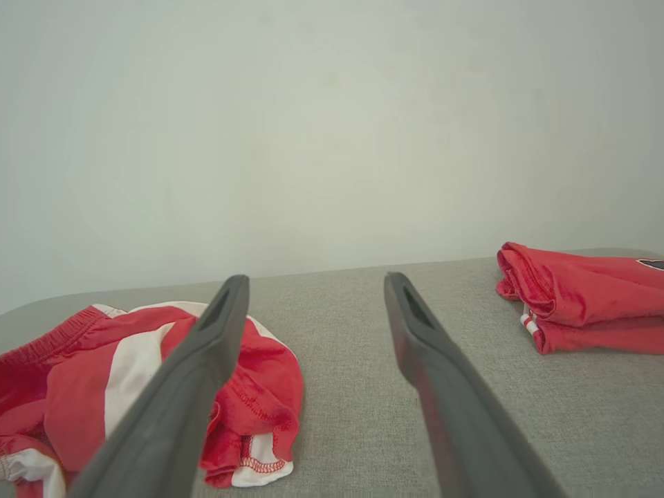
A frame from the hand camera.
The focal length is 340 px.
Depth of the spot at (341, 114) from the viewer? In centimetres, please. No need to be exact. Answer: 58
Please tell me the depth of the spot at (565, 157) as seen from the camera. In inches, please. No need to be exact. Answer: 22
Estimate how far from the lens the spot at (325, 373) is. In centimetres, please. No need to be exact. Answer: 28
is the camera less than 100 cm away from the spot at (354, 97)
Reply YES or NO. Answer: YES
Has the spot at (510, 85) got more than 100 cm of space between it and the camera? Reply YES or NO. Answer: NO
